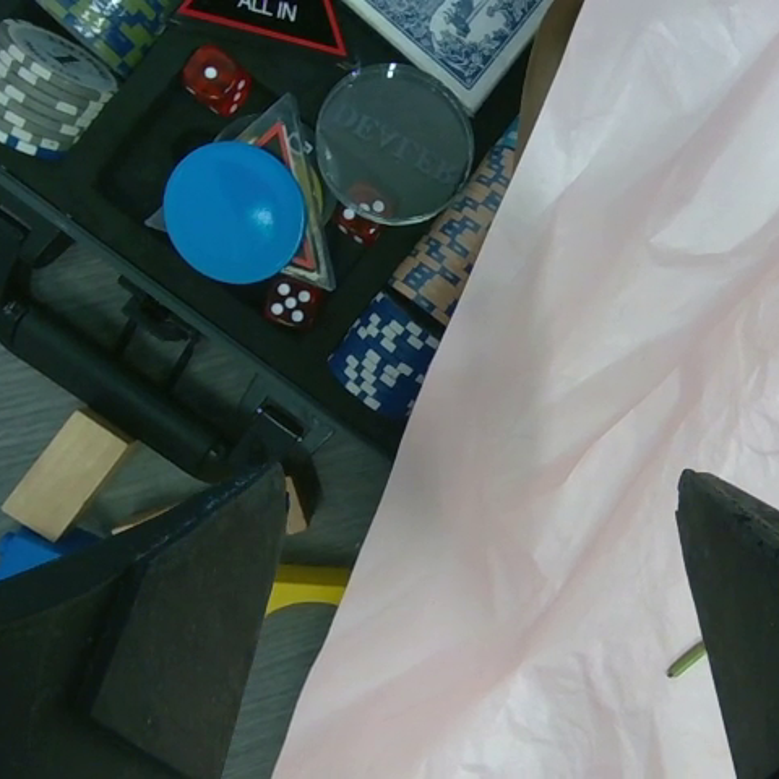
If grasping right here misses the wooden block near (83, 455), should the retry be further to the right or left in the camera view?
left
Would the wooden block near (83, 455) sit on the right once the photo is rotated through 180 degrees?
yes
